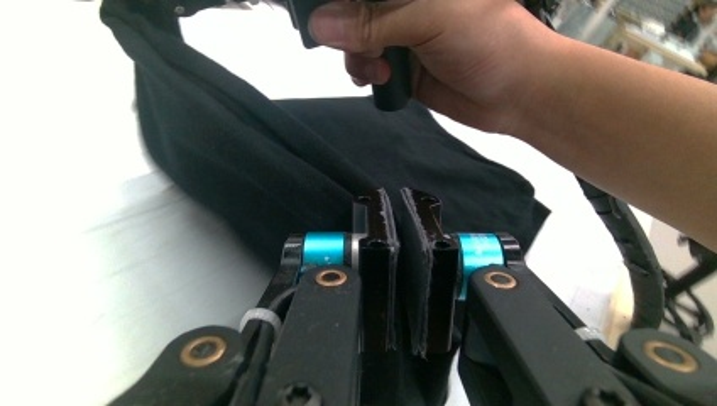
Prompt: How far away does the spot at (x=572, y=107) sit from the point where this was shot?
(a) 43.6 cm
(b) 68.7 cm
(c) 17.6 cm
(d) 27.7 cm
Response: c

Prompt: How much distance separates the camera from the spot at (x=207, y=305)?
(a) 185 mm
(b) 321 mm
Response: a

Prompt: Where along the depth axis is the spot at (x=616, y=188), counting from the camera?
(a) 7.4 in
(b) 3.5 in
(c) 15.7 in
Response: a

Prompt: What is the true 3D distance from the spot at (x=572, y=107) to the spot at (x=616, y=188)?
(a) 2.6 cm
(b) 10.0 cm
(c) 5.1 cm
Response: c

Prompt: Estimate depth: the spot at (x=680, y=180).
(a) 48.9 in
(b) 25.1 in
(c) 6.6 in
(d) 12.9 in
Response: c

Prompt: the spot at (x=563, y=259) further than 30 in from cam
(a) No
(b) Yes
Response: a

